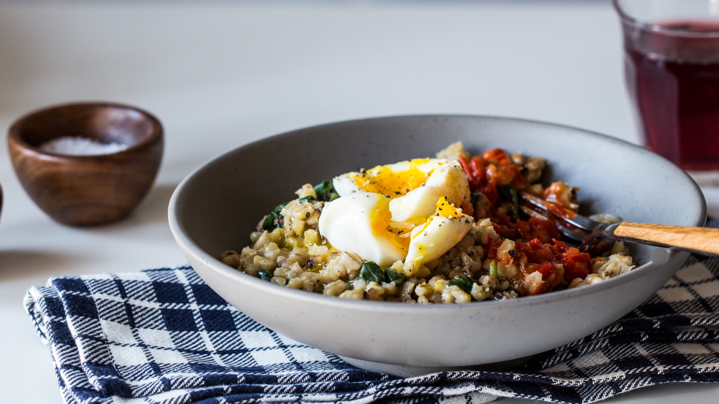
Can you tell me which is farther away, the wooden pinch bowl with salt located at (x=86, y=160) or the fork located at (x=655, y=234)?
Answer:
wooden pinch bowl with salt
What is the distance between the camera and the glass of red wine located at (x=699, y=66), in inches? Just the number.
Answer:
33.4
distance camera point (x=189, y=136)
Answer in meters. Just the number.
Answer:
0.967
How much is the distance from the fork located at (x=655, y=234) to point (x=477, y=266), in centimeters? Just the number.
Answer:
7.0
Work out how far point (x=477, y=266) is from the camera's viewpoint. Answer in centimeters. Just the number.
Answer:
69.1
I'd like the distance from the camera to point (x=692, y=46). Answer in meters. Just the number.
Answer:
0.851
